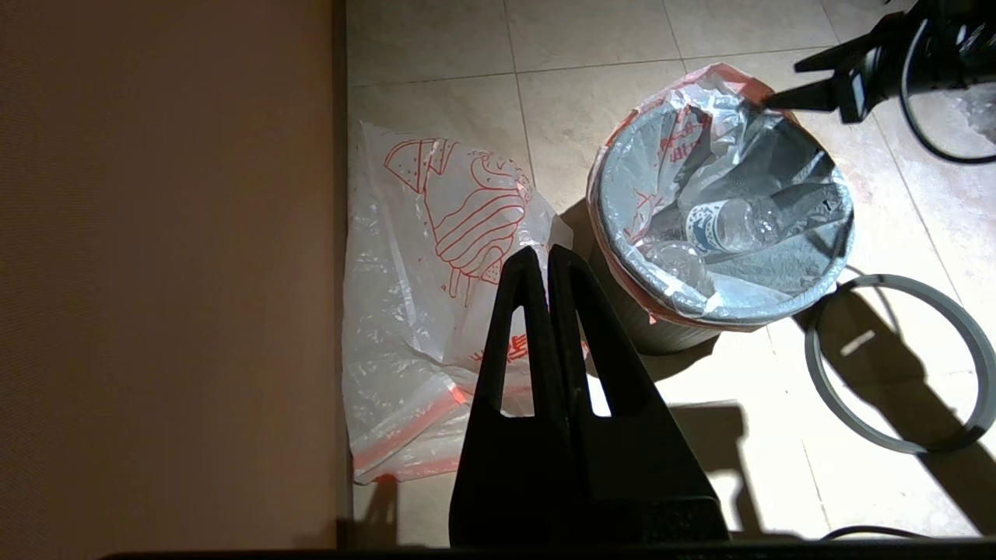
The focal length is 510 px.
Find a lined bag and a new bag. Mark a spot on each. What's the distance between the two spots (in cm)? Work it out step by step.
Lined bag: at (635, 171), depth ≈ 53.0 cm
New bag: at (436, 257), depth ≈ 64.6 cm
Gap across the image ≈ 23.7 cm
Depth gap = 64.6 - 53.0 = 11.6 cm
Total distance = sqrt(gap across the image^2 + depth gap^2) = sqrt(23.7^2 + 11.6^2) = 26.4 cm
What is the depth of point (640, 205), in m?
0.524
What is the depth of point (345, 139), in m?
0.807
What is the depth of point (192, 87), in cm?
32.0
